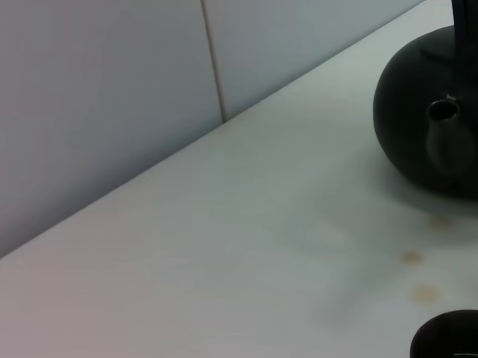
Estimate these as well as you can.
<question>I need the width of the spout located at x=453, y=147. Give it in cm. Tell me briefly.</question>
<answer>The spout located at x=453, y=147 is roughly 2.5 centimeters across.</answer>
